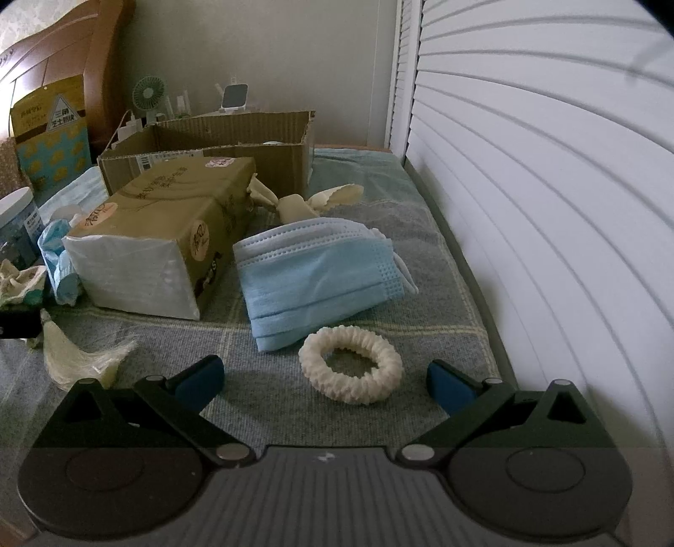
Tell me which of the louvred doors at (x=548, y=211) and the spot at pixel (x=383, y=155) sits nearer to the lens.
louvred doors at (x=548, y=211)
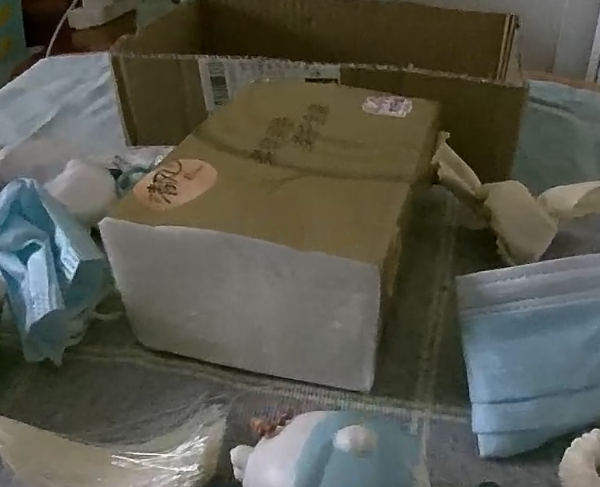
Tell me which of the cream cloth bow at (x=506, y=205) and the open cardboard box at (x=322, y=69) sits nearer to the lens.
cream cloth bow
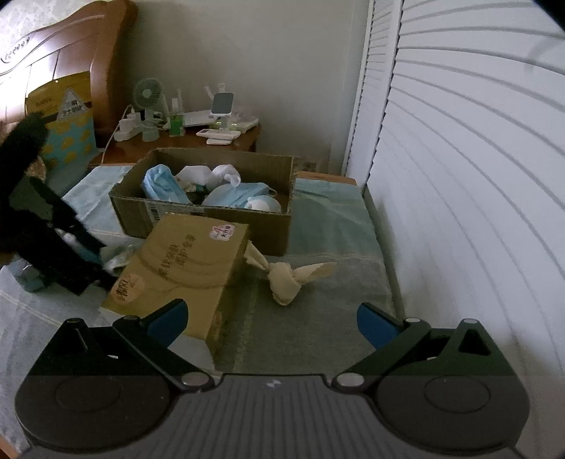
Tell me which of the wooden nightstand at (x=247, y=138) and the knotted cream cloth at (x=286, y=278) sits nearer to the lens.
knotted cream cloth
